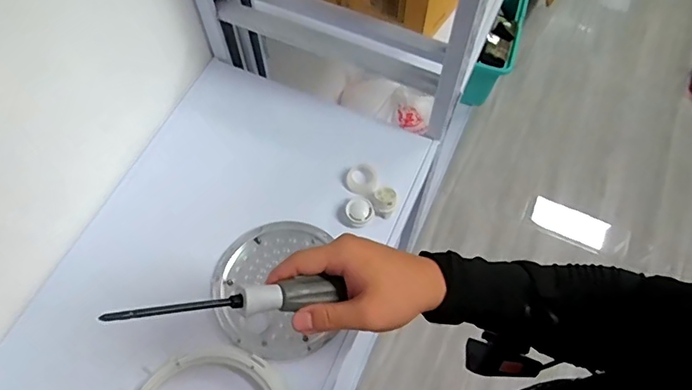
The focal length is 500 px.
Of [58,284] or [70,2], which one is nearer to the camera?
[70,2]

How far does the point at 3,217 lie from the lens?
0.669 meters

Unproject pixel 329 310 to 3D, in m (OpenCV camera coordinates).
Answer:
(-0.013, 0.092, 0.393)

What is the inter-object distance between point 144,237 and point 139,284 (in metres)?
0.075

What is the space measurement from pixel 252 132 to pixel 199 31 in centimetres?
17.5

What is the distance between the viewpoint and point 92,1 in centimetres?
65.3

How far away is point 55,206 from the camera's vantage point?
28.26 inches

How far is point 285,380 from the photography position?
2.001 ft

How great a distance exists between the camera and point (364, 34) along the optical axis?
2.511 ft

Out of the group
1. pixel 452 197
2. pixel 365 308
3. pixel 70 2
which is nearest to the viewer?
pixel 365 308

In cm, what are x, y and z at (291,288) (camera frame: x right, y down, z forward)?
(-4.5, 7.7, 40.6)

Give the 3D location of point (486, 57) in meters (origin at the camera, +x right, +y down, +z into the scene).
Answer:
(0.451, -0.439, 1.592)

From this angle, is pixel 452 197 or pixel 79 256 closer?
pixel 79 256

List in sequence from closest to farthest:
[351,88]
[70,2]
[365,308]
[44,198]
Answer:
[365,308] → [70,2] → [44,198] → [351,88]

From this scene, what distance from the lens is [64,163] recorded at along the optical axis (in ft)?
2.360

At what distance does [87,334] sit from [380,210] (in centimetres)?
43.2

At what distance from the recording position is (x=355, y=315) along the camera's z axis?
0.386m

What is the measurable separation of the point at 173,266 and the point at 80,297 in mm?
135

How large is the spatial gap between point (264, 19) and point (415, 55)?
0.796ft

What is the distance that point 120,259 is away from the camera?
758mm

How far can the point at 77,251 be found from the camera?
733 mm

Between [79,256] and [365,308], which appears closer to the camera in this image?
[365,308]

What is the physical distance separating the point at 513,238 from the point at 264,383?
1.365 m
